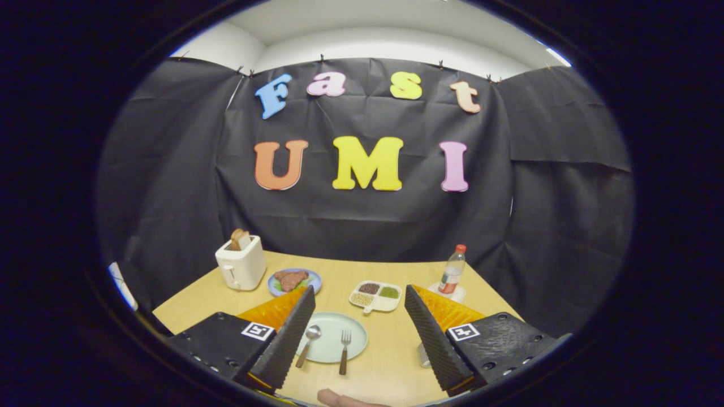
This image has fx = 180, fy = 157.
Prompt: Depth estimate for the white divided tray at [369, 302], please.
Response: Maybe 502 mm.

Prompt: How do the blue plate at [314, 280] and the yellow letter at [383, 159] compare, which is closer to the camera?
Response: The nearer one is the blue plate.

